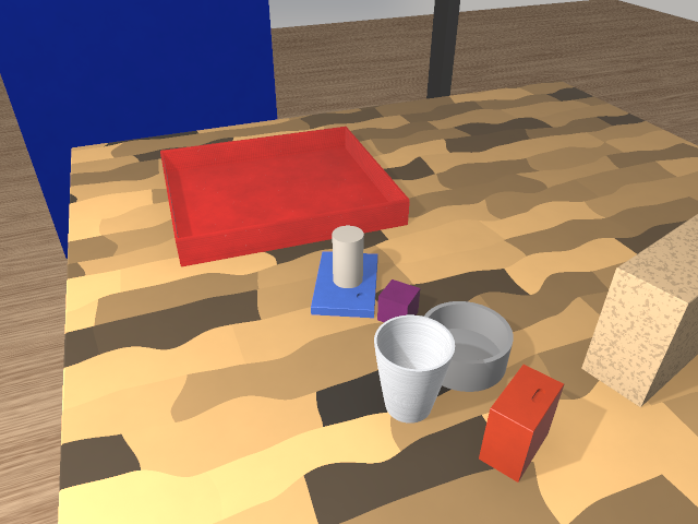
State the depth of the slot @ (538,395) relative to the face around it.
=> 4 mm
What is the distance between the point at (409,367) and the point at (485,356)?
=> 96 mm
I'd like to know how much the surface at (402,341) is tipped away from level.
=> 81 deg
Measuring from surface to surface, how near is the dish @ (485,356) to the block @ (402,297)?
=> 25 mm
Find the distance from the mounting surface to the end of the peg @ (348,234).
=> 67 mm
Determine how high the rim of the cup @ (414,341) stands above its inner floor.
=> 82 mm
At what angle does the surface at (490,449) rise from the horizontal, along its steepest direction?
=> 90 deg
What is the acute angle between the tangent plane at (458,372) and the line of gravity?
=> 0 deg
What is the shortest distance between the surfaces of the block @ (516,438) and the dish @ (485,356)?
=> 35 mm
